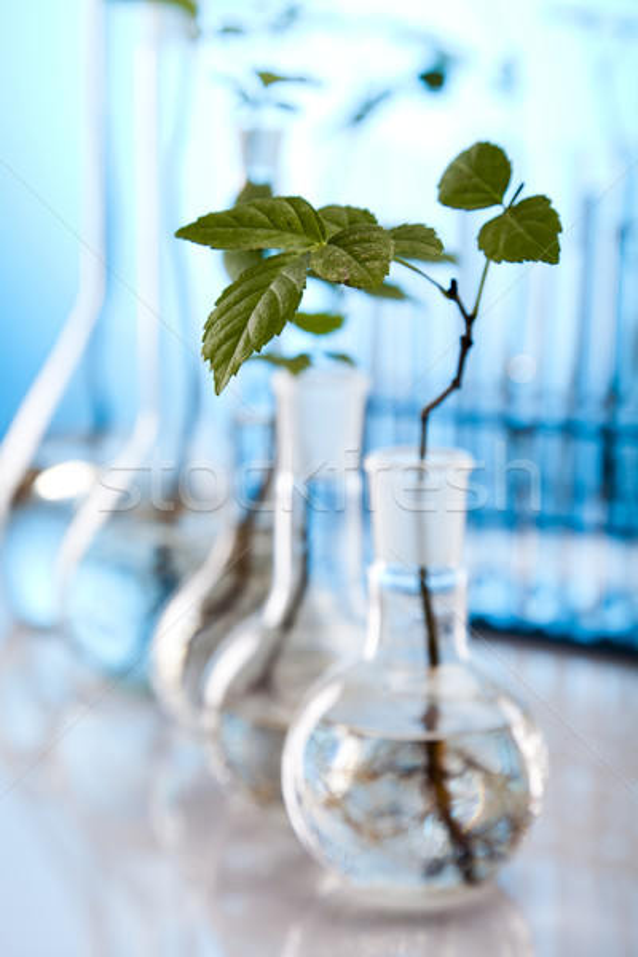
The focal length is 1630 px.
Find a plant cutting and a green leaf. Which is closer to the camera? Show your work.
Plant cutting: at (413, 685), depth ≈ 54.5 cm
Green leaf: at (259, 225), depth ≈ 42.0 cm
Depths: 42.0 < 54.5
Closer: green leaf
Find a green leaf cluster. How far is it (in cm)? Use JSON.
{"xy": [348, 252], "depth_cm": 40.8}
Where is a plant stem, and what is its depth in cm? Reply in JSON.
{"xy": [429, 616], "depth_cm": 54.8}
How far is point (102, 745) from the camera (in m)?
0.711
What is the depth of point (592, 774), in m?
0.668
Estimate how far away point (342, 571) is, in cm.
62.7
